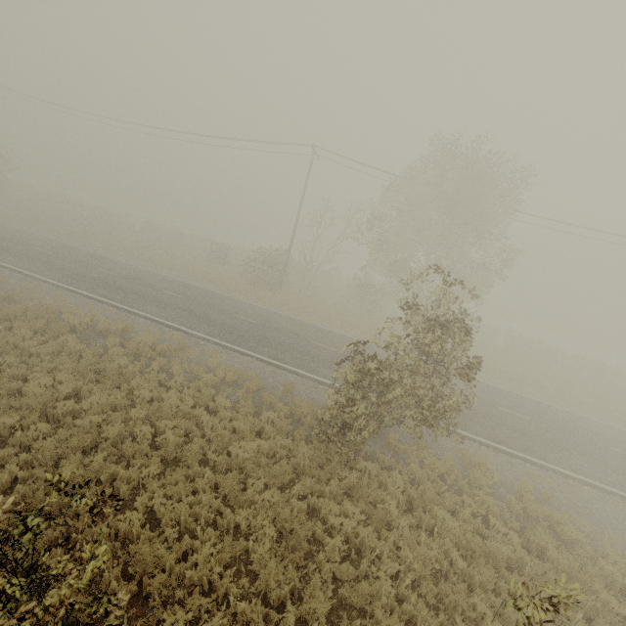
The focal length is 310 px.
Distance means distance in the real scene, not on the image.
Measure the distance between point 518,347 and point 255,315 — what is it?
24.8m

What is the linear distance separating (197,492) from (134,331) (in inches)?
359

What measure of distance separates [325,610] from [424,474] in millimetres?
5292

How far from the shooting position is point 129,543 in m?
6.19

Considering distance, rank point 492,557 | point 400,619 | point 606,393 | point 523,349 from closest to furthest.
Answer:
point 400,619
point 492,557
point 606,393
point 523,349

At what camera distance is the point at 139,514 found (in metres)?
6.32

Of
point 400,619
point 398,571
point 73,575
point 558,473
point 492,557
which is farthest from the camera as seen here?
point 558,473

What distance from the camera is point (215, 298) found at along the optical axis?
20.7 metres

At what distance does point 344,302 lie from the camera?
29.8 metres

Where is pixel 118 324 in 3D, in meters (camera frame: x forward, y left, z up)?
(13.08, 8.11, -0.47)

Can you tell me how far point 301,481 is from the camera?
813 cm

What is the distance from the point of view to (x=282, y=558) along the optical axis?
6055 mm

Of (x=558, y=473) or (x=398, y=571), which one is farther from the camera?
(x=558, y=473)

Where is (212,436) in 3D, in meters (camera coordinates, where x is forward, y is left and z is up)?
(9.18, 2.94, -3.63)

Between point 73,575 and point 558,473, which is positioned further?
point 558,473

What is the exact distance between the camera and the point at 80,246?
2502 cm

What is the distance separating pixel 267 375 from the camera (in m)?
13.4

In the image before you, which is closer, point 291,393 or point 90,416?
point 90,416

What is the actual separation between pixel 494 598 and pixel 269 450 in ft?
20.0
